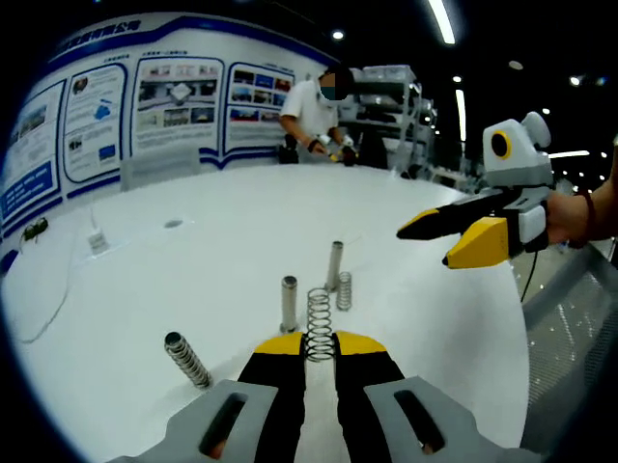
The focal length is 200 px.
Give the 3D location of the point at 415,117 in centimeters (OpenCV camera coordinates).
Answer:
(157.8, -184.8, 249.0)

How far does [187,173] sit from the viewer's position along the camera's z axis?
2.731 ft

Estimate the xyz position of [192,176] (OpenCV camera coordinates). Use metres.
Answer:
(-0.595, -0.298, 0.851)

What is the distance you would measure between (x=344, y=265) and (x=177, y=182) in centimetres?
80.8

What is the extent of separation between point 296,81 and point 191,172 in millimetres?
2291

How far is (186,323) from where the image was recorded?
15.7cm

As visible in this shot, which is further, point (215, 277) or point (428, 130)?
point (428, 130)

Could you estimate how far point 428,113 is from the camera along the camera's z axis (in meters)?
2.521

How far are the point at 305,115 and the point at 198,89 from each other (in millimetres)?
1261

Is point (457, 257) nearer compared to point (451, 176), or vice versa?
point (457, 257)

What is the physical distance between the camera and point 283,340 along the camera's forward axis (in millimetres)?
91

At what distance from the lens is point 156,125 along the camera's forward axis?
1.271m

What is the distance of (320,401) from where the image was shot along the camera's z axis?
111mm

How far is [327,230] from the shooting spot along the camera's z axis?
0.377m

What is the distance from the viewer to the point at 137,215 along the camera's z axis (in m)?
0.374

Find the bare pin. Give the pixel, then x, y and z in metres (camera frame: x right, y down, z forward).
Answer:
[290,303], at (-0.018, 0.052, 0.151)

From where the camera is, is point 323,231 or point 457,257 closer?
point 457,257

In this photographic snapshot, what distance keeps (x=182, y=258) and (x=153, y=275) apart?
0.172 ft
